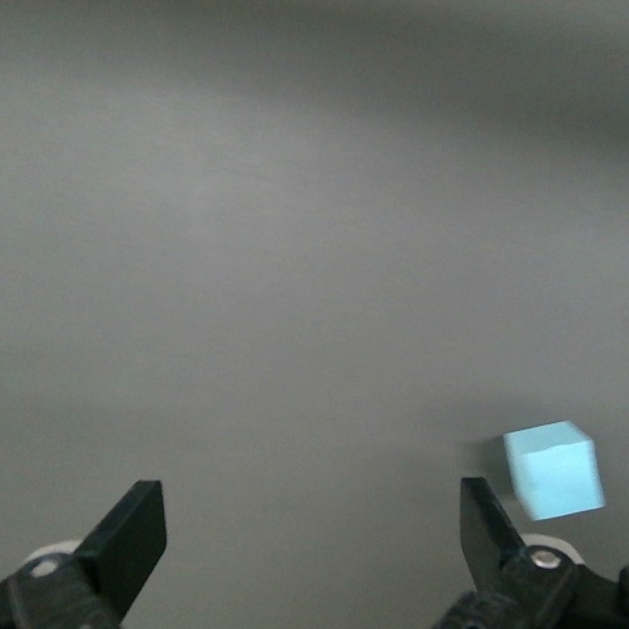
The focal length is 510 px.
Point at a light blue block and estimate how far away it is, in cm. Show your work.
Position in the image: (553, 464)
Endpoints: (545, 425), (563, 515)
Size in the image = sqrt((563 - 545)^2 + (515 - 425)^2) = 92 px
Physical size ≈ 8.0 cm
Depth = focal length * physical size / size in the image = 510 * 8.0 / 92 = 44.3 cm
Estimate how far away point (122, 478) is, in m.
0.518
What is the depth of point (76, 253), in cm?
49.9
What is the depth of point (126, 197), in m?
0.491
